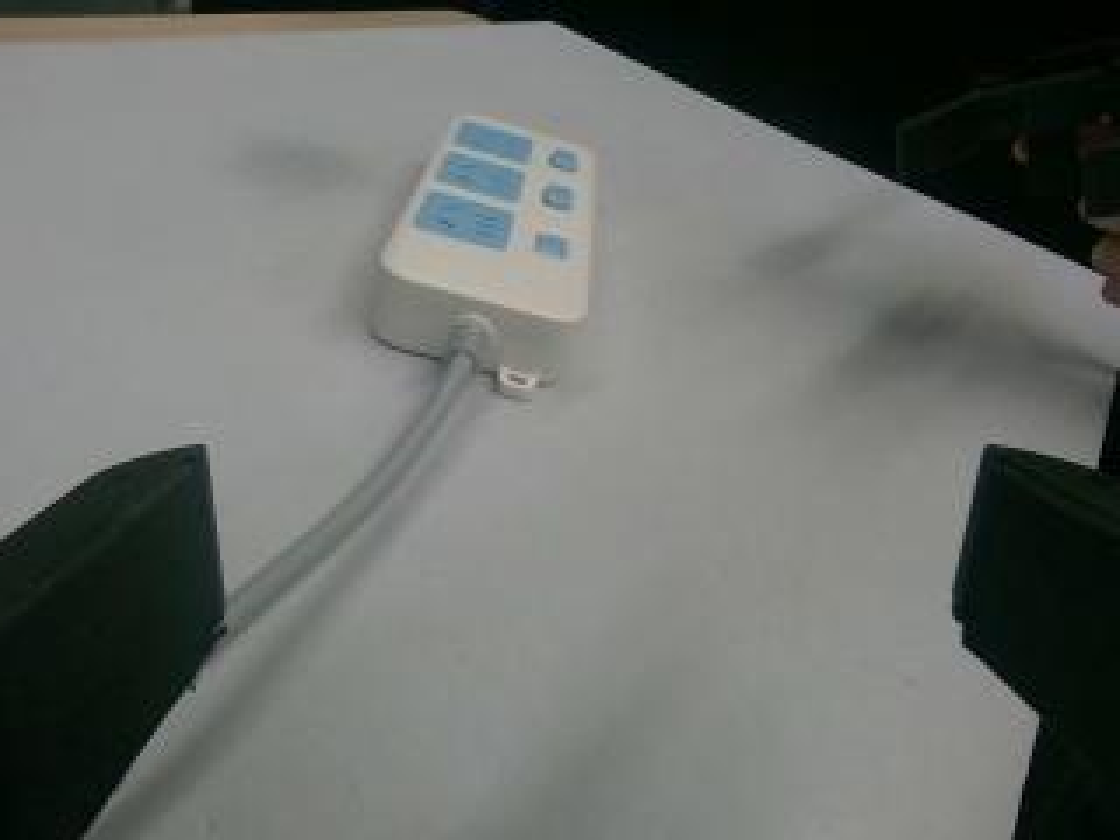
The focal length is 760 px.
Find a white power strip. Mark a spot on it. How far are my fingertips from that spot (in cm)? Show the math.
Where the fingertips would meet: pixel (586, 463), depth ≈ 11.2 cm
White power strip: pixel (488, 243), depth ≈ 26.9 cm
Ahead = object depth - fingertip depth = 26.9 - 11.2 = 15.7 cm
Right of the fingertips ≈ -2.0 cm
Down from the fingertips ≈ -6.9 cm
Distance = sqrt(ahead^2 + right^2 + down^2) = sqrt(15.7^2 + (-2.0)^2 + (-6.9)^2) = 17.3 cm
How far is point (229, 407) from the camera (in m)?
0.22
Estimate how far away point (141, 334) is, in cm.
23.4
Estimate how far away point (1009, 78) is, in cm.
31.2
